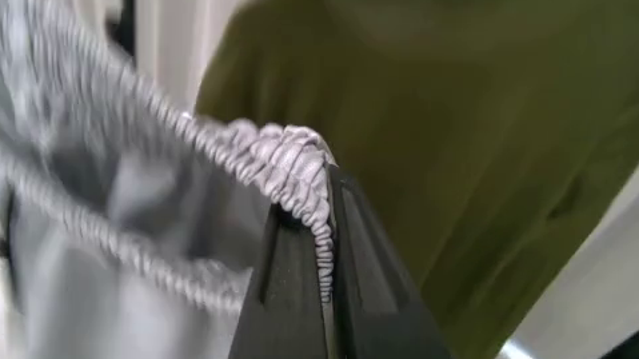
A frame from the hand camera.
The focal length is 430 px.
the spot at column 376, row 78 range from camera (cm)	34
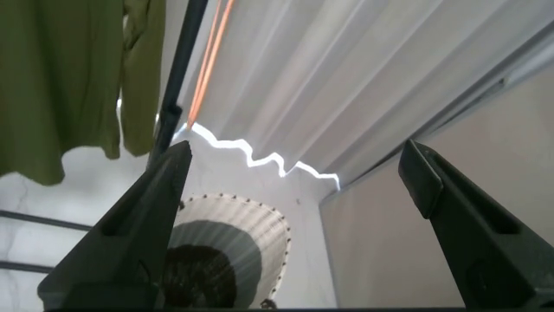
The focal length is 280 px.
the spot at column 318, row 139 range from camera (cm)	135
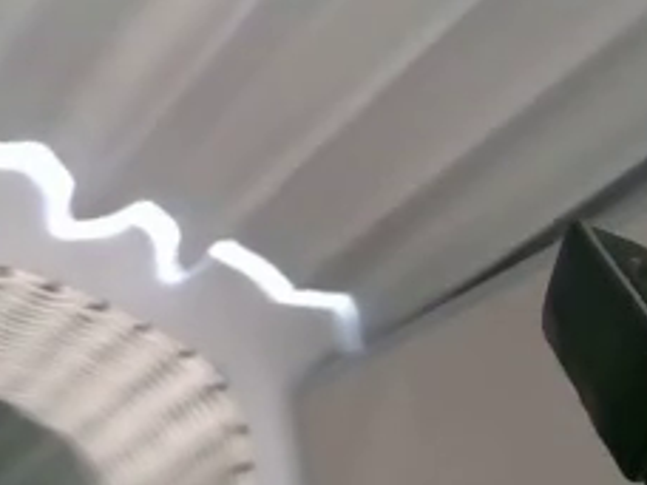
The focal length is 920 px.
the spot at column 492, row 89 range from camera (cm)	124
